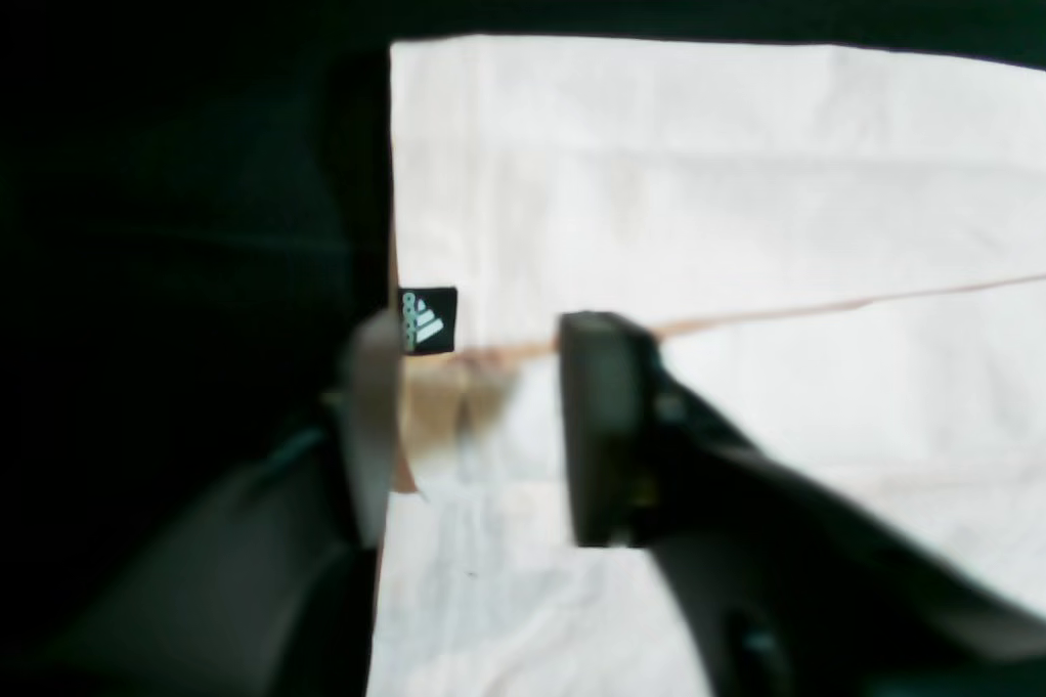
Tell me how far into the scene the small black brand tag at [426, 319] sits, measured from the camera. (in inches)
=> approx. 6.1 inches
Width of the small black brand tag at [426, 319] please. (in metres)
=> approx. 0.015 metres
